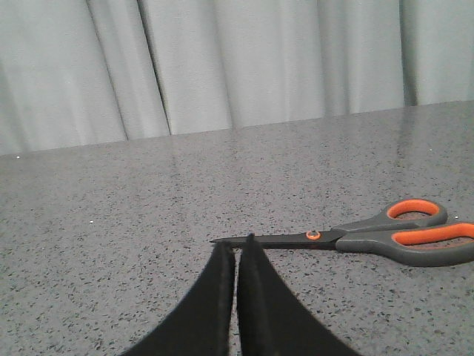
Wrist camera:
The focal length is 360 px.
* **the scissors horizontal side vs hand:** Right.
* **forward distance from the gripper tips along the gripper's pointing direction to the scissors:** 131 mm.
